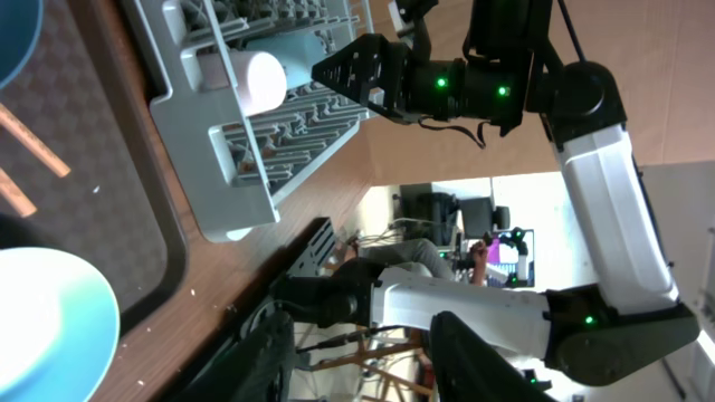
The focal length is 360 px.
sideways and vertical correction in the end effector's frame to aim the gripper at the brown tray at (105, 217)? 216 mm left, 74 mm down
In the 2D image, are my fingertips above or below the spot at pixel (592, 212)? below
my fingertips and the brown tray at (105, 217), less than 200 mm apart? no
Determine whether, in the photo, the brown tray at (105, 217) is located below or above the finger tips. above
